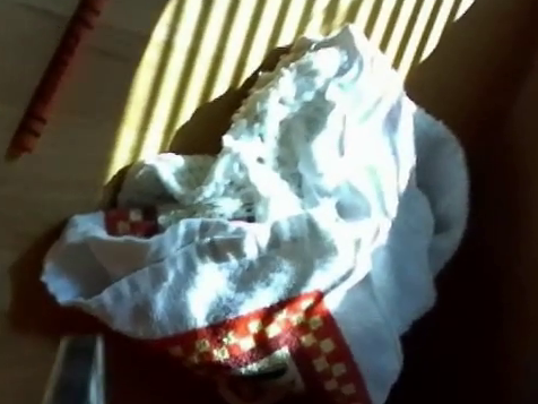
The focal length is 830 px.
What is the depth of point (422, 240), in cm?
45.7
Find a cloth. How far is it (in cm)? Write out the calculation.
Position in the image: (261, 258)
Opposite edges: (191, 369), (379, 52)
Size in pixels = sqrt((379 - 191)^2 + (369 - 52)^2) = 369 px
Actual size ≈ 18.2 cm
Distance = focal length * actual size / size in pixels = 830 * 18.2 / 369 = 40.9 cm
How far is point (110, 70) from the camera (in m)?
0.381
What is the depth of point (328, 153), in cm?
40.0
